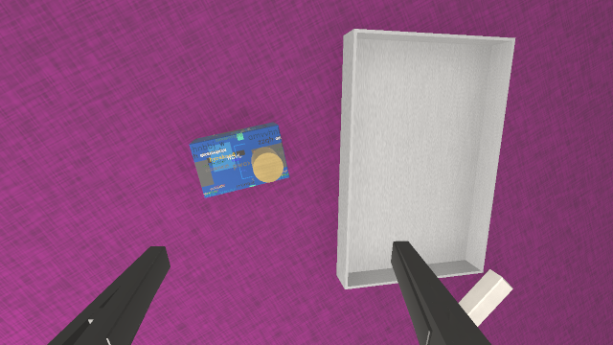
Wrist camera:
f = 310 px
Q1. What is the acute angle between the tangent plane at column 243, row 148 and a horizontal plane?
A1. 0 deg

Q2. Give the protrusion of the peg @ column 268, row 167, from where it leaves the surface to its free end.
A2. 0.033m

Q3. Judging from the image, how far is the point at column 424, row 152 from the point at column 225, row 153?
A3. 0.214m

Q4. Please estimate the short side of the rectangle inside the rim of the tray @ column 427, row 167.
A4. 0.163m

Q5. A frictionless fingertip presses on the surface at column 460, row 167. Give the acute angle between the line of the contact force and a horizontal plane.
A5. 90 deg

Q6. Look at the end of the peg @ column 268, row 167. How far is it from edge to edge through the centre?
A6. 0.023m

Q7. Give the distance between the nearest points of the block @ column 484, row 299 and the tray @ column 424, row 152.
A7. 0.037m

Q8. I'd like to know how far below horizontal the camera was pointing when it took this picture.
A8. 73 deg

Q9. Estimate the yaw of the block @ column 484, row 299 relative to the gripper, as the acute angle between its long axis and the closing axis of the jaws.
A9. 45 deg

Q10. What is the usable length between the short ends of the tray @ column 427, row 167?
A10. 0.249m

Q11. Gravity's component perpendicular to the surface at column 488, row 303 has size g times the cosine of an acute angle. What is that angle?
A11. 1 deg

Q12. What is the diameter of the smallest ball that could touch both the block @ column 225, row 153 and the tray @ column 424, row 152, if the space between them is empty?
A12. 0.060m

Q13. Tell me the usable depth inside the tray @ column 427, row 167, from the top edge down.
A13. 0.026m

